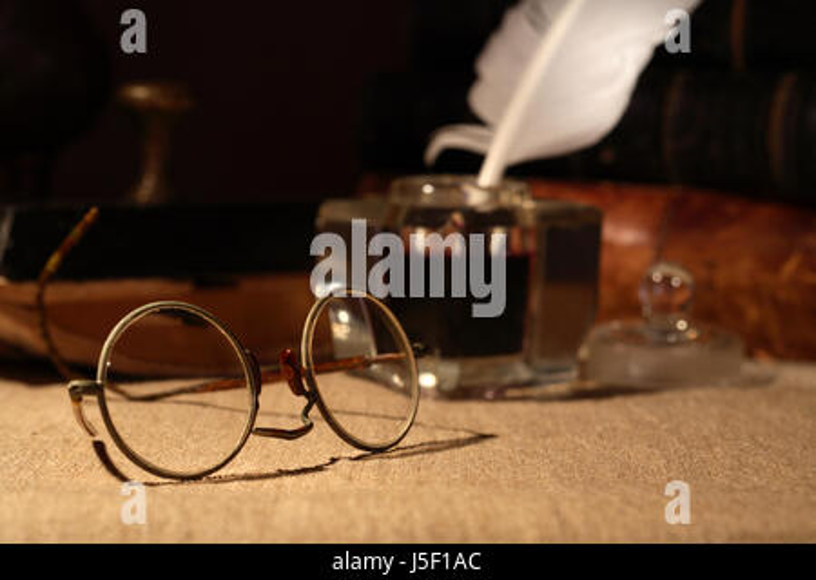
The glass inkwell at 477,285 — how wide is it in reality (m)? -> About 0.078 m.
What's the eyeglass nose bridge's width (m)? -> About 0.021 m.
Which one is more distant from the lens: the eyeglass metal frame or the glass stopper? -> The glass stopper.
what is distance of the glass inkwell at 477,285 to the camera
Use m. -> About 0.604 m.
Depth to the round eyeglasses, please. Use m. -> About 0.544 m.
